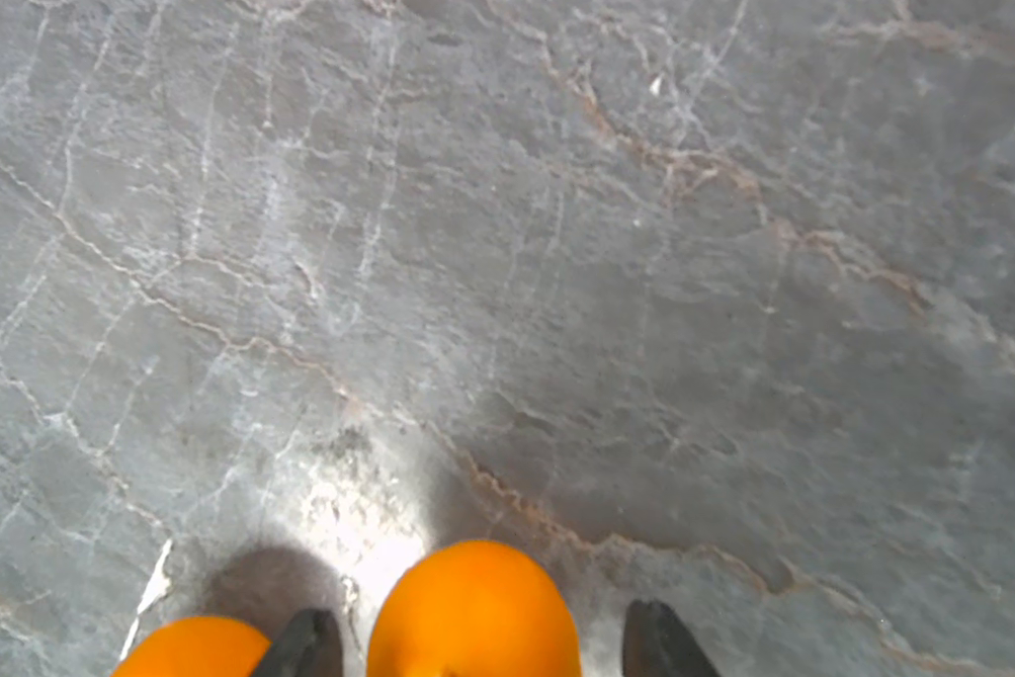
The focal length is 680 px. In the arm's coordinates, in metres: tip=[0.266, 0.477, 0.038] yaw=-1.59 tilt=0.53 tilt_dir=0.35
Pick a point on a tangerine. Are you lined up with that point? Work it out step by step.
Tangerine: at (476, 641)
Spot straight below the gripper: (484, 641)
Error right in the picture ≈ -0.001 m
Error up in the picture ≈ 0.000 m
Picture right, in the arm's axes = (cos(yaw), sin(yaw)) = (cos(-1.59), sin(-1.59)) = (-0.019, -1.000)
Picture up, in the arm's axes = (-sin(yaw), cos(yaw)) = (1.000, -0.019)
Move = error right × picture right + error up × picture up = -0.001 × (-0.019, -1.000) + 0.000 × (1.000, -0.019) = (0.000, 0.001) m
New position = tip + move = (0.266, 0.477) + (0.000, 0.001) = (0.266, 0.478) m
Distance to move = √(0.000² + 0.001²) = 0.001 m
Lined up (within 0.02 m)? 0.001 < 0.02, so yes
